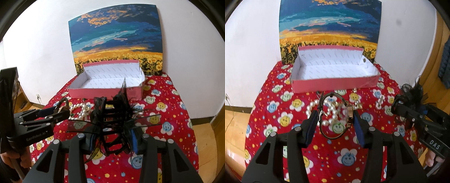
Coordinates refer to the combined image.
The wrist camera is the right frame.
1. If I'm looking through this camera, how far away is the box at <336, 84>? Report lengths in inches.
9.6 in
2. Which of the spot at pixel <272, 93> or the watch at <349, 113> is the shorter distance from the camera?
The watch at <349, 113>
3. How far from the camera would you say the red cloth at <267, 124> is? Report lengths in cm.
15.8 cm
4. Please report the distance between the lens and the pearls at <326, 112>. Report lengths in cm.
20.8 cm
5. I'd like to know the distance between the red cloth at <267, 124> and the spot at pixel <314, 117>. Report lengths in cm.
16.4 cm
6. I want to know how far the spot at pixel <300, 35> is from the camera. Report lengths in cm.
30.8 cm
